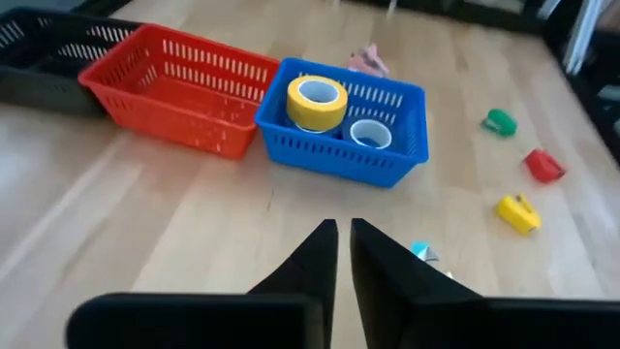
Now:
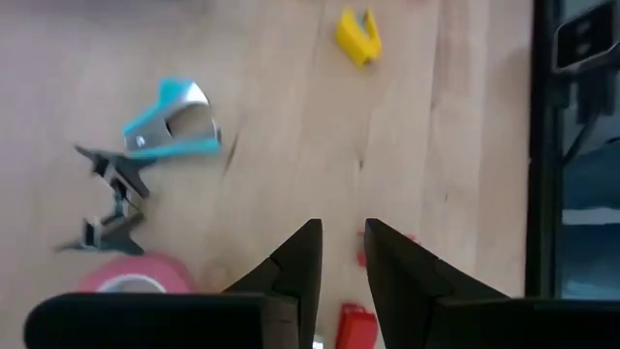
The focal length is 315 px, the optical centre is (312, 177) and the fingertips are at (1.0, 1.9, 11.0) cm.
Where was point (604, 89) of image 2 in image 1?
out of view
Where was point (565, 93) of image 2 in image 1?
out of view
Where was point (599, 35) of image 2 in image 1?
out of view
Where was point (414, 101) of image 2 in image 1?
[576, 259]
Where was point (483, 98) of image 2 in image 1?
out of view
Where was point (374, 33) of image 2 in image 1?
[530, 209]
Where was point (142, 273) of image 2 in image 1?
out of view
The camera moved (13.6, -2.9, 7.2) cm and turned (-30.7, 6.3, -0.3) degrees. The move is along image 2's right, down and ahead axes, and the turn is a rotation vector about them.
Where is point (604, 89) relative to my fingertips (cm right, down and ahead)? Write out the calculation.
In image 1: out of view, so can't triangulate
Estimated depth: about 23.2 cm
Right of the camera: about 21.8 cm
Down from the camera: about -6.6 cm
From the fingertips = (right, down, depth) - fingertips = (21.8, -6.6, 23.2) - (1.0, 1.9, 11.0) = (20.8, -8.5, 12.2) cm
Between the fingers? no
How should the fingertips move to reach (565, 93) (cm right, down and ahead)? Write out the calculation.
In image 1: out of view, so can't triangulate
Estimated depth: about 25.6 cm
Right of the camera: about 20.8 cm
Down from the camera: about -7.0 cm
From the fingertips = (right, down, depth) - fingertips = (20.8, -7.0, 25.6) - (1.0, 1.9, 11.0) = (19.8, -8.9, 14.6) cm
Between the fingers? no
